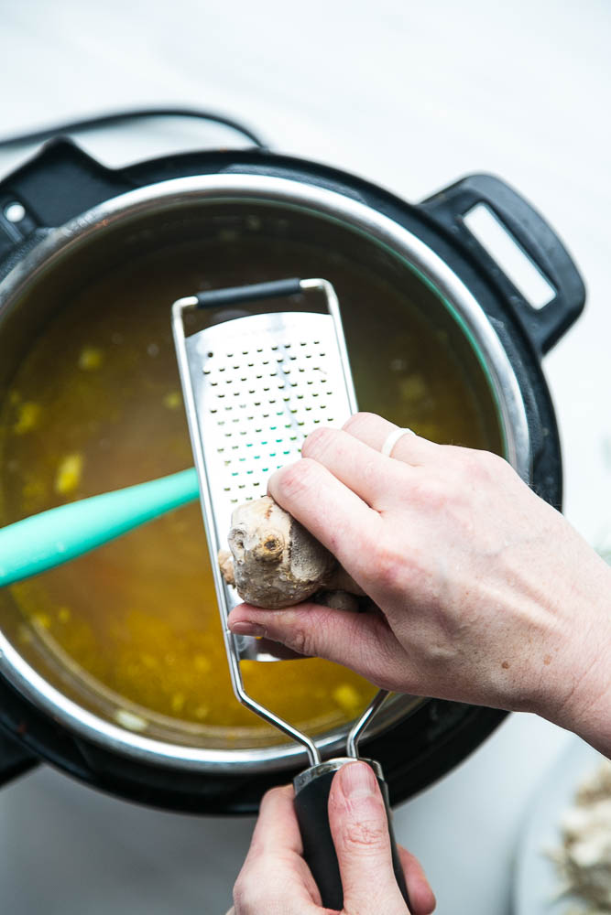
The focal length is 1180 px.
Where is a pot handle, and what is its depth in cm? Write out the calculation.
Pixel: (527, 241)
Edge pixels: (457, 182), (571, 323)
Apparent size = √((571 − 457)² + (323 − 182)²) = 181 px
Real size ≈ 7.5 cm
Depth = focal length × real size ÷ apparent size = 1180 × 7.5 ÷ 181 = 48.9 cm
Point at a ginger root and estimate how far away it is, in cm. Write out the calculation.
Pixel: (280, 560)
Edge pixels: (231, 531), (355, 604)
Apparent size = √((355 − 231)² + (604 − 531)²) = 144 px
Real size ≈ 5.0 cm
Depth = focal length × real size ÷ apparent size = 1180 × 5.0 ÷ 144 = 41.0 cm
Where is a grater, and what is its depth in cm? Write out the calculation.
Pixel: (236, 466)
Edge pixels: (245, 287), (328, 905)
Apparent size = √((328 − 245)² + (905 − 287)²) = 624 px
Real size ≈ 25.9 cm
Depth = focal length × real size ÷ apparent size = 1180 × 25.9 ÷ 624 = 49.0 cm
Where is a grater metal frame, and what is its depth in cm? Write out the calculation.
Pixel: (205, 493)
Edge pixels: (234, 288), (311, 764)
Apparent size = √((311 − 234)² + (764 − 288)²) = 482 px
Real size ≈ 19.9 cm
Depth = focal length × real size ÷ apparent size = 1180 × 19.9 ÷ 482 = 48.7 cm
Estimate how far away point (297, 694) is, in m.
0.57
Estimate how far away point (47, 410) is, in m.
0.58
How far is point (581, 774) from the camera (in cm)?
54.8
